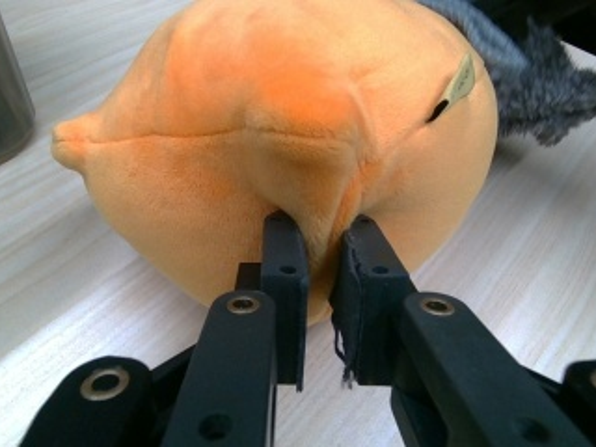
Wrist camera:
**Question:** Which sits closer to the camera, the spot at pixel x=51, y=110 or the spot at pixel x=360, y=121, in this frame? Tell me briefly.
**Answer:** The spot at pixel x=360, y=121 is the nearer one.

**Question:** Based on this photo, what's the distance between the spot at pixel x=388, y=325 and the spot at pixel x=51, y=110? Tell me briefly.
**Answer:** Around 228 millimeters, point to point.

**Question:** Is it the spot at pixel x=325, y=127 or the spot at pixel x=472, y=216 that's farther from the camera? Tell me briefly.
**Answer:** The spot at pixel x=472, y=216 is further away.

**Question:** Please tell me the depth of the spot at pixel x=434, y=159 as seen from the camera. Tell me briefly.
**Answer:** Maybe 103 millimeters.

